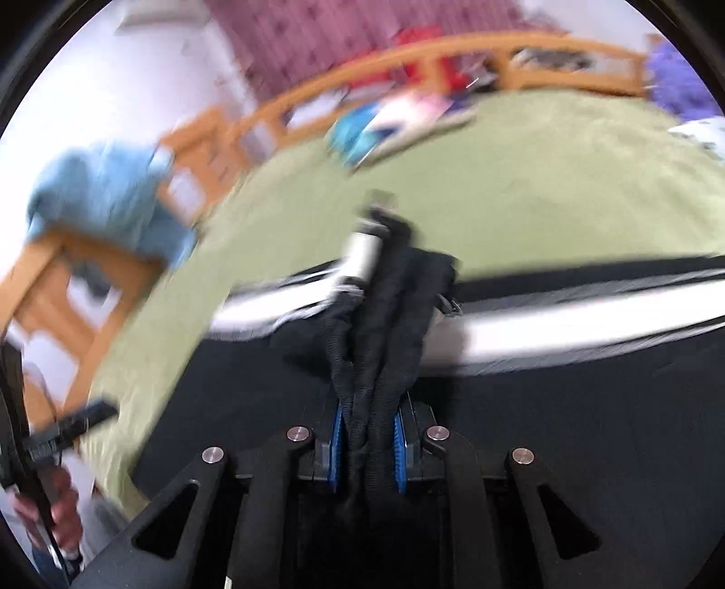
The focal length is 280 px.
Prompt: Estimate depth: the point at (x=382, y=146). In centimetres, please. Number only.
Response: 50.7

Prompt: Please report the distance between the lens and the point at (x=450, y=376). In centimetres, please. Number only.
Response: 14.2

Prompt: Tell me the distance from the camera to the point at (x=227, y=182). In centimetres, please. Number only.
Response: 98.8

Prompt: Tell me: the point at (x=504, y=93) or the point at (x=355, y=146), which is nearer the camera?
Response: point at (x=355, y=146)

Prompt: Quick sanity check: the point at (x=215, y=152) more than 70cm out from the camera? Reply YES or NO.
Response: YES

